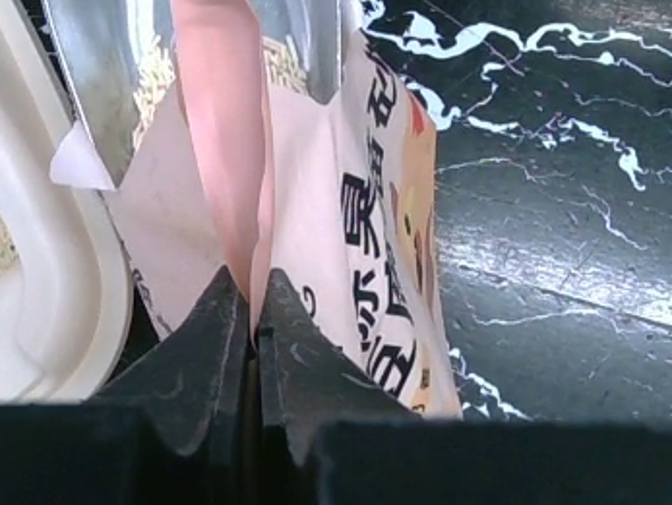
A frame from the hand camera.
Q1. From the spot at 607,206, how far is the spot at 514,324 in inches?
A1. Estimated: 3.0 inches.

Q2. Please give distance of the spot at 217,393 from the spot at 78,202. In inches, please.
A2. Roughly 10.9 inches.

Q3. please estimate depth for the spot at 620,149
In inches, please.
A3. Estimated at 15.8 inches.

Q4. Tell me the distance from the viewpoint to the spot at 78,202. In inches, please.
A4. 13.3 inches from the camera.

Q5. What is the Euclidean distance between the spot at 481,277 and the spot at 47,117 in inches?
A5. Approximately 9.1 inches.

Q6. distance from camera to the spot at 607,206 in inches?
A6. That's 15.7 inches.

